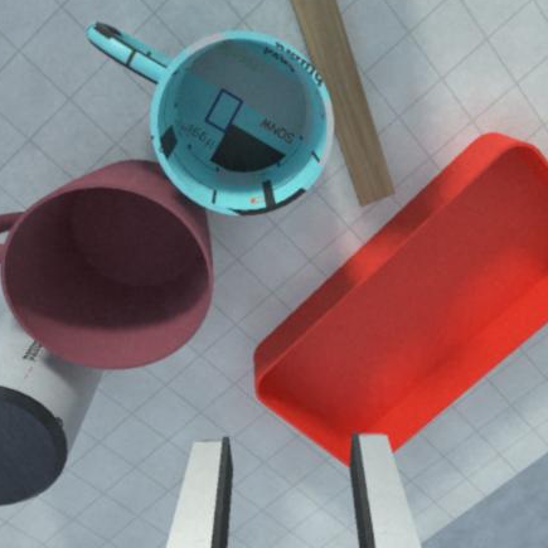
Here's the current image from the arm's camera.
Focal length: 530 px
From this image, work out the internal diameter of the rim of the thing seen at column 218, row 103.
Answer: 8 centimetres
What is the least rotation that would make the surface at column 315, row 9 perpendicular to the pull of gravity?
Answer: 0°
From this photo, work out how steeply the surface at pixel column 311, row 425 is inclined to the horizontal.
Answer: 90°
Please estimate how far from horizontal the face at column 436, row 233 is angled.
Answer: 0°
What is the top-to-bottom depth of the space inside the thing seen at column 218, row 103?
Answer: 8 centimetres
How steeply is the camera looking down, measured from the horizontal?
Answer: 66°
